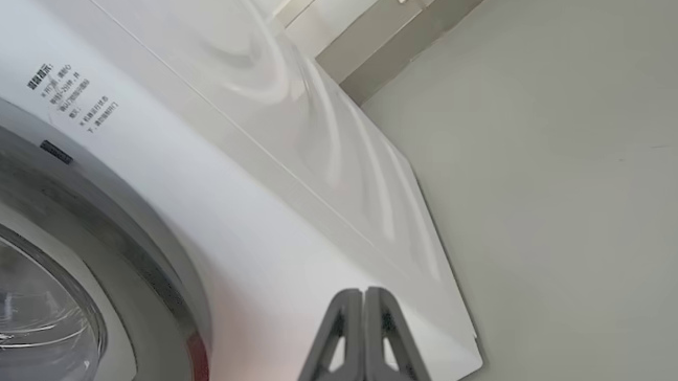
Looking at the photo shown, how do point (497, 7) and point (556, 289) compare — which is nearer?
point (556, 289)

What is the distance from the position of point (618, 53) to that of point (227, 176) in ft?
1.845

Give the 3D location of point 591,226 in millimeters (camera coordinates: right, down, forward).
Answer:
(270, 38, 546)

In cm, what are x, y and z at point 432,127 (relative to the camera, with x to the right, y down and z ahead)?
(15.7, -10.7, 87.4)

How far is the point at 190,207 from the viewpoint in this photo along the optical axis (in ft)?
1.233

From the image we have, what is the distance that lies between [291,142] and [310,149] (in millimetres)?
34

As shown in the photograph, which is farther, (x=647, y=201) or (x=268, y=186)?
(x=647, y=201)

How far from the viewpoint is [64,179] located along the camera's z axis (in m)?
0.325

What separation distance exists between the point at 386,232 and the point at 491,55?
1.593 feet

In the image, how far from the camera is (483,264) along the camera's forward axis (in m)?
0.623

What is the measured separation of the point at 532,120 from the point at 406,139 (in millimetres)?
241

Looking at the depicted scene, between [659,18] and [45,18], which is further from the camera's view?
[659,18]

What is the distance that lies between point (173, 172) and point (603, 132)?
0.501 m

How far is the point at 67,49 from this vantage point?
30.7 cm

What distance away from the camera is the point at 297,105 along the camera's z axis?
21.63 inches

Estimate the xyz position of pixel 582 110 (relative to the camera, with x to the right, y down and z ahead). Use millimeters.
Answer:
(310, -102, 659)

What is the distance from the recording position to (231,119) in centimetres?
40.2

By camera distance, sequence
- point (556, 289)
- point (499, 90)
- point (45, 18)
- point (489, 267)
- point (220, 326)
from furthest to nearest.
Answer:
point (499, 90) → point (489, 267) → point (556, 289) → point (220, 326) → point (45, 18)

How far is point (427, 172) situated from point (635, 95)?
1.000ft

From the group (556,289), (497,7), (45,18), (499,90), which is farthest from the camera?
(497,7)

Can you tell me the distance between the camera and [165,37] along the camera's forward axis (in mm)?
400

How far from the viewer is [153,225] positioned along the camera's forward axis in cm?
37.2

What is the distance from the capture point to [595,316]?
1.573 feet
